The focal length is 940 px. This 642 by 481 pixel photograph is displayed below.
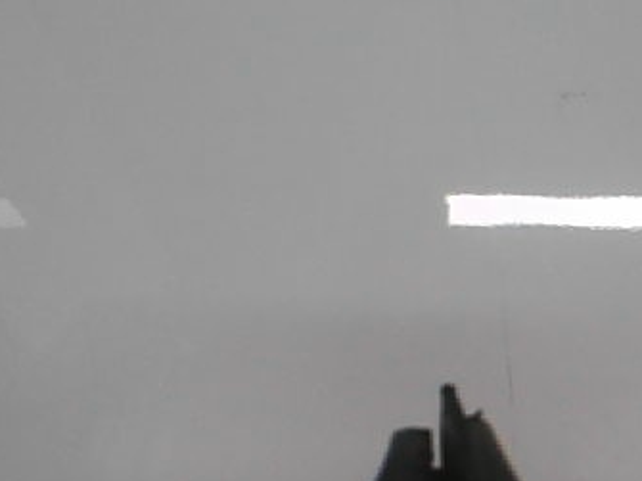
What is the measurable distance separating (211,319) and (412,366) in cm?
7.0

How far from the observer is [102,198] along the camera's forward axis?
33.5 cm

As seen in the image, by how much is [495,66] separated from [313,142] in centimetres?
6.7

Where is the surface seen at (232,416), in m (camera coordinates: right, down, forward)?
(-0.029, 0.058, 0.319)

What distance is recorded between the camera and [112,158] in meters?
0.336

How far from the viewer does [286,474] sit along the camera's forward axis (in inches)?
12.35

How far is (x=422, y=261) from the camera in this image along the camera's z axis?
31.2 cm

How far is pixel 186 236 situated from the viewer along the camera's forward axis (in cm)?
32.8

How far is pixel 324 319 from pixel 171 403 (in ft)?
0.191

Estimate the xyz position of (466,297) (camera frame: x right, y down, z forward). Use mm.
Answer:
(48, 19, 308)

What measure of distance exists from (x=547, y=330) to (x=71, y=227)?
0.165m

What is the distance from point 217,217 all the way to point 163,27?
0.069m

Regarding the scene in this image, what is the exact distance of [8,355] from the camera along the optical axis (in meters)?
0.335

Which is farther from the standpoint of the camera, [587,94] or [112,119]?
[112,119]

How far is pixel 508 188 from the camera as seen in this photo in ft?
1.013

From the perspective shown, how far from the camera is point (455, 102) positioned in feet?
1.033

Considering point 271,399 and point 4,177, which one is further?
point 4,177

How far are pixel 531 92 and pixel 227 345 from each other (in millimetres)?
133

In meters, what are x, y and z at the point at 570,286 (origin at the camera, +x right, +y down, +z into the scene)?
(0.081, 0.015, 0.302)

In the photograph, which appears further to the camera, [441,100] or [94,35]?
[94,35]

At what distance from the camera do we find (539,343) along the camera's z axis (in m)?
0.302
